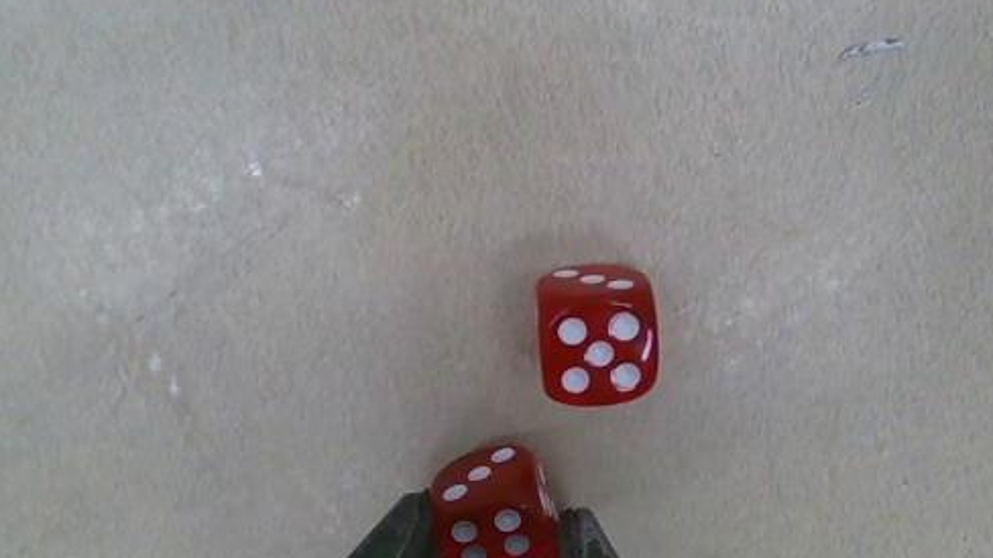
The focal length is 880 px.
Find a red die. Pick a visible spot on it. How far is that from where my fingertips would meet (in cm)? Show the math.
Where the fingertips would meet: pixel (503, 520), depth ≈ 14.8 cm
Red die: pixel (591, 298), depth ≈ 12.7 cm
Forward = object depth - fingertip depth = 12.7 - 14.8 = -2.1 cm
Right of the fingertips ≈ 1.4 cm
Down from the fingertips ≈ -3.5 cm
Straight-line distance = √(forward² + right² + down²) = √((-2.1)² + 1.4² + (-3.5)²) = 4.3 cm
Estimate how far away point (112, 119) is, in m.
0.129
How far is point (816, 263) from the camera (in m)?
0.142
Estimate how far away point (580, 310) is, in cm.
12.6
